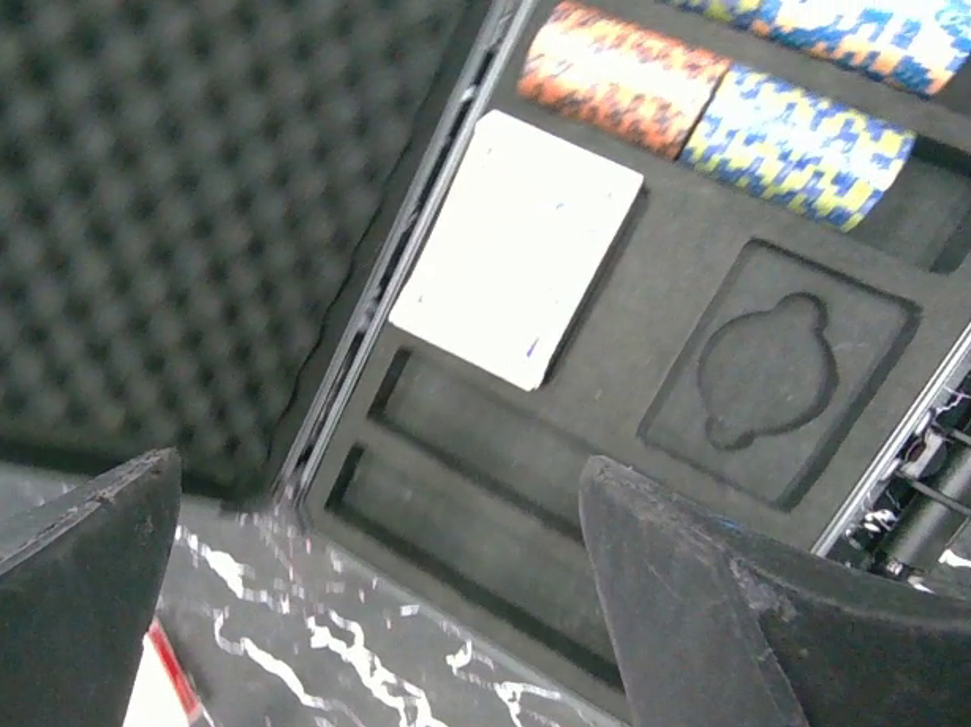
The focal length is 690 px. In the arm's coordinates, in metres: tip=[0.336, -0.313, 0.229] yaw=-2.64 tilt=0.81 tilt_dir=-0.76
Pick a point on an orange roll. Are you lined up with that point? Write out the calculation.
Orange roll: at (615, 75)
Going straight down, the gripper lands at: (489, 386)
Gap right in the picture ~ 0.048 m
Gap up in the picture ~ 0.121 m
Picture right, in the arm's axes = (cos(yaw), sin(yaw)) = (cos(-2.64), sin(-2.64)) = (-0.877, -0.481)
Picture up, in the arm's axes = (-sin(yaw), cos(yaw)) = (0.481, -0.877)
Move = gap right * picture right + gap up * picture up = 0.048 * (-0.877, -0.481) + 0.121 * (0.481, -0.877) = (0.016, -0.129) m
New position = tip + move = (0.336, -0.313) + (0.016, -0.129) = (0.352, -0.442) m
Distance to move = sqrt(0.016**2 + (-0.129)**2) = 0.130 m
Lined up (within 0.02 m)? 0.130 >= 0.02, so no
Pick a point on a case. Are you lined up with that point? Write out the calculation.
Case: at (105, 196)
Going straight down, the gripper lands at: (489, 386)
Gap right in the picture ~ -0.140 m
Gap up in the picture ~ 0.077 m
Picture right, in the arm's axes = (cos(yaw), sin(yaw)) = (cos(-2.64), sin(-2.64)) = (-0.877, -0.481)
Picture up, in the arm's axes = (-sin(yaw), cos(yaw)) = (0.481, -0.877)
Move = gap right * picture right + gap up * picture up = -0.140 * (-0.877, -0.481) + 0.077 * (0.481, -0.877) = (0.160, 0.000) m
New position = tip + move = (0.336, -0.313) + (0.160, 0.000) = (0.496, -0.313) m
Distance to move = sqrt(0.160**2 + 0.000**2) = 0.160 m
Lined up (within 0.02 m)? 0.160 >= 0.02, so no
